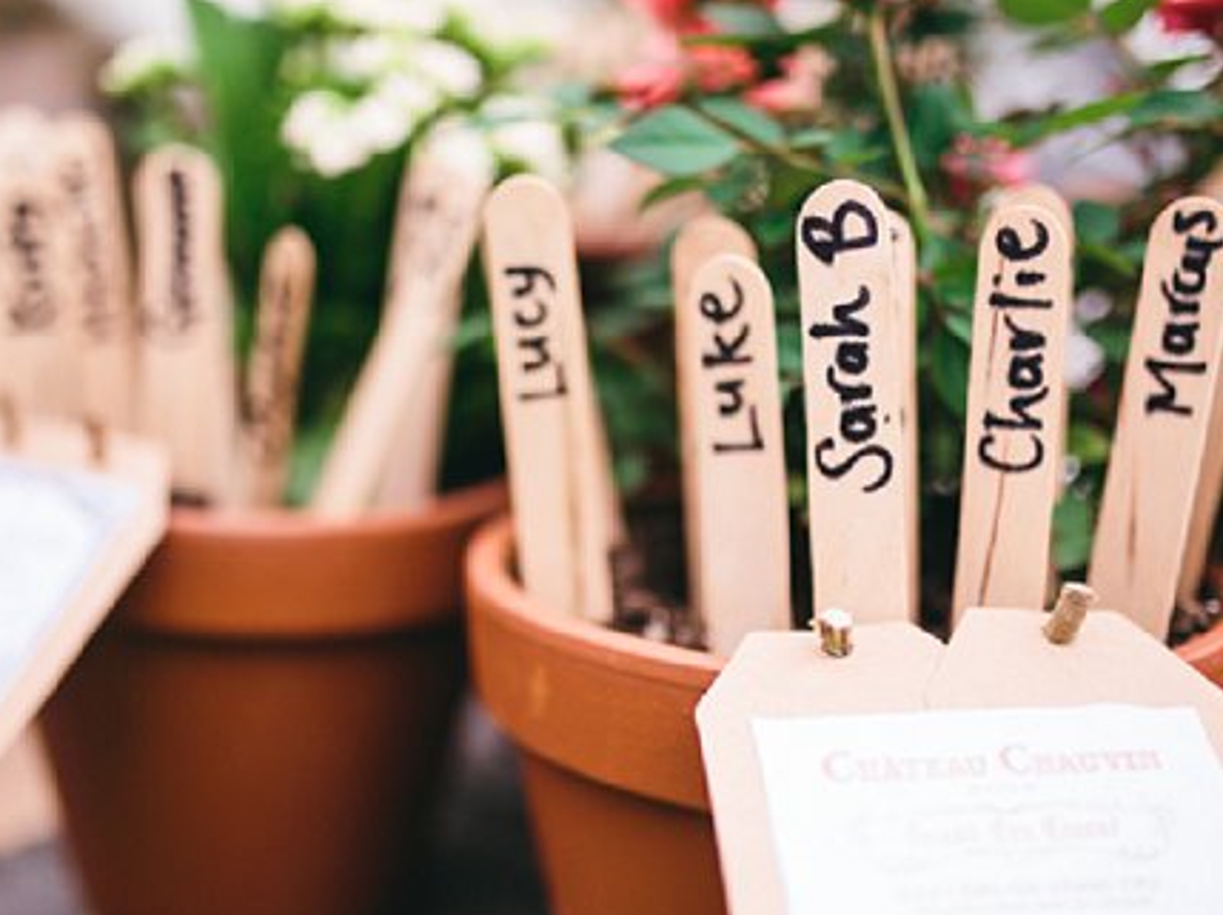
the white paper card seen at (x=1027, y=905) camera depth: 428 millimeters
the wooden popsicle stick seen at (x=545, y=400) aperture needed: 17 millimeters
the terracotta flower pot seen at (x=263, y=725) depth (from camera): 601 millimeters
